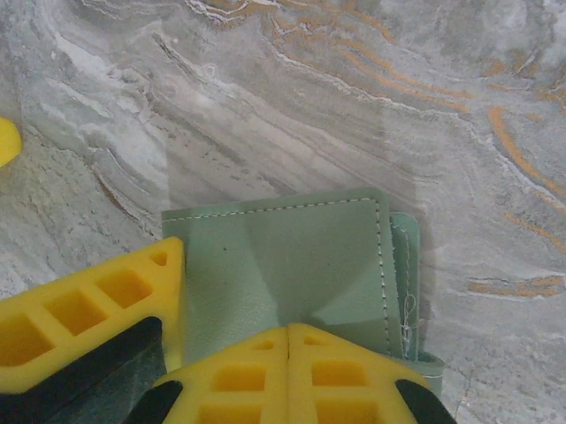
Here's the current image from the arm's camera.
**Question:** What depth would a depth sensor at the camera report for the card holder seen at (291, 256)?
**Answer:** 9.9 centimetres

**Question:** What depth would a depth sensor at the camera report for the surface at (79, 403)?
**Answer:** 5.5 centimetres

**Question:** What depth would a depth sensor at the camera report for the surface at (198, 19)?
**Answer:** 11.5 centimetres

**Question:** What depth would a depth sensor at the camera report for the surface at (434, 78)?
**Answer:** 9.7 centimetres

**Question:** What depth would a depth sensor at the camera report for the surface at (321, 295)?
**Answer:** 9.8 centimetres

**Question:** What depth would a depth sensor at the camera report for the surface at (400, 392)?
**Answer:** 5.9 centimetres

